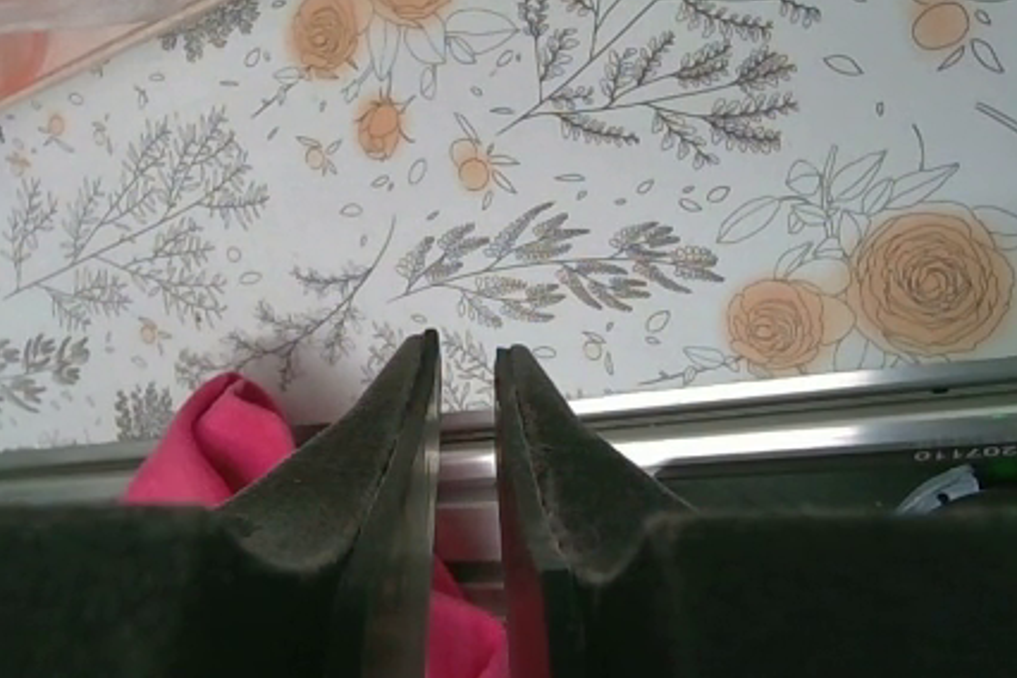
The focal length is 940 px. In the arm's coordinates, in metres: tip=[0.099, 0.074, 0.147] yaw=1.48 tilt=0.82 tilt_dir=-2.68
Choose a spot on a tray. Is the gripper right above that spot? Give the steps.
Tray: pixel (77, 51)
Spot straight below the gripper: (713, 230)
Gap right in the image ~ -0.257 m
Gap up in the image ~ 0.051 m
Image right, in the arm's axes = (cos(yaw), sin(yaw)) = (cos(1.48), sin(1.48)) = (0.091, 0.996)
Image up, in the arm's axes = (-sin(yaw), cos(yaw)) = (-0.996, 0.091)
Move = gap right * image right + gap up * image up = -0.257 * (0.091, 0.996) + 0.051 * (-0.996, 0.091) = (-0.074, -0.251) m
Target = tip + move = (0.099, 0.074) + (-0.074, -0.251) = (0.025, -0.177) m
Length of the move = sqrt((-0.074)**2 + (-0.251)**2) = 0.262 m
Lined up (within 0.02 m)? 0.262 >= 0.02, so no
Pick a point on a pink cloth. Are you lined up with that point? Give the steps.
Pink cloth: pixel (230, 433)
Spot straight below the gripper: (713, 230)
Gap right in the image ~ -0.150 m
Gap up in the image ~ -0.077 m
Image right, in the arm's axes = (cos(yaw), sin(yaw)) = (cos(1.48), sin(1.48)) = (0.091, 0.996)
Image up, in the arm's axes = (-sin(yaw), cos(yaw)) = (-0.996, 0.091)
Move = gap right * image right + gap up * image up = -0.150 * (0.091, 0.996) + (-0.077) * (-0.996, 0.091) = (0.063, -0.156) m
Target = tip + move = (0.099, 0.074) + (0.063, -0.156) = (0.162, -0.082) m
Length of the move = sqrt(0.063**2 + (-0.156)**2) = 0.168 m
Lined up (within 0.02 m)? 0.168 >= 0.02, so no
